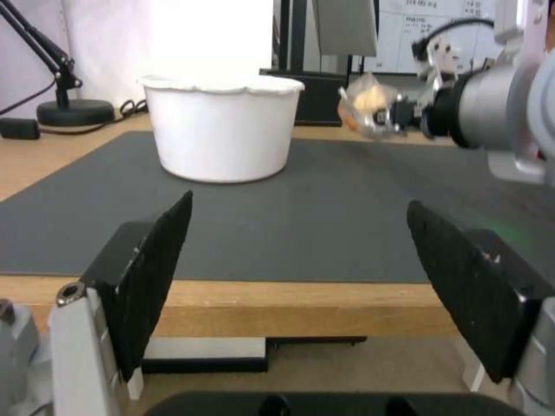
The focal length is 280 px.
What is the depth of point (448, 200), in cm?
36.7
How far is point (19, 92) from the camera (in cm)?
69.7
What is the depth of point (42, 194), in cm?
32.1
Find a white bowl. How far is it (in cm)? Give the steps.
Pixel: (222, 130)
Edges: (153, 129), (292, 129)
Apparent span = 292 - 153 = 139 px
True span ≈ 18.7 cm
Depth = focal length × true span / apparent span = 280 × 18.7 / 139 = 37.7 cm
